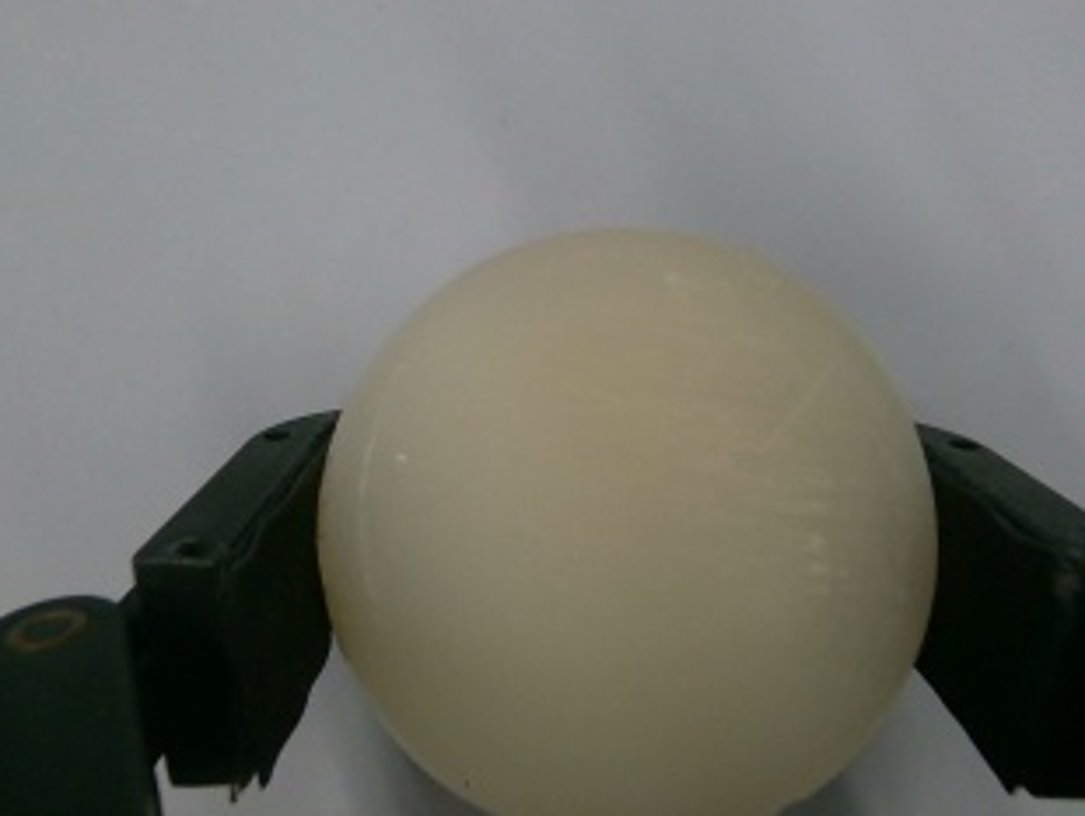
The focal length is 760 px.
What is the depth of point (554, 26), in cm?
12.4
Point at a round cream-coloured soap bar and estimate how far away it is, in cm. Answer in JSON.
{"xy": [628, 502], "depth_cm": 7.1}
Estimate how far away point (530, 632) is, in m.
0.070
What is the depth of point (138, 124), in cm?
12.1
